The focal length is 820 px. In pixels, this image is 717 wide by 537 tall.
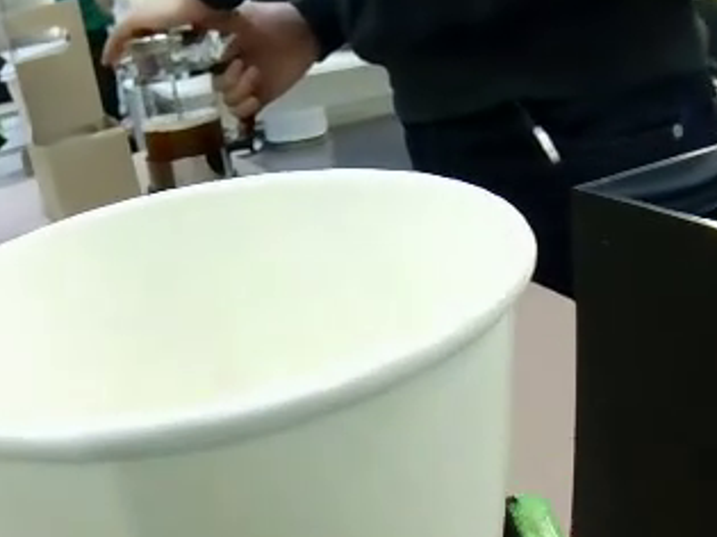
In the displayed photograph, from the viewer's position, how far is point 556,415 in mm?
361

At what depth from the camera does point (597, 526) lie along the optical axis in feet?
0.703

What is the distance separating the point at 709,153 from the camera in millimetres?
223

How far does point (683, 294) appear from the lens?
0.540 ft

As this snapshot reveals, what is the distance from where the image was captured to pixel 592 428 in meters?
0.207

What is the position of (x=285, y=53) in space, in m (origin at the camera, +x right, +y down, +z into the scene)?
(-0.071, -0.224, 0.843)

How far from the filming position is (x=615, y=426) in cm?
19.8

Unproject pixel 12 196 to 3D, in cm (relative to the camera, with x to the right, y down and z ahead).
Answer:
(-42.8, -9.4, 97.1)

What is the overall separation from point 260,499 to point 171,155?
2.588 feet

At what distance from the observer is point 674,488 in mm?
182

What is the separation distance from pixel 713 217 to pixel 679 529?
9.2 cm

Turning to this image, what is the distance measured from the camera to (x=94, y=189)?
0.758 meters

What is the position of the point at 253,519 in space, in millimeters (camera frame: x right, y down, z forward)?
(-9, 22, 70)

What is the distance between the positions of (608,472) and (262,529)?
0.155 metres

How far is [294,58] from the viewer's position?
0.853 meters
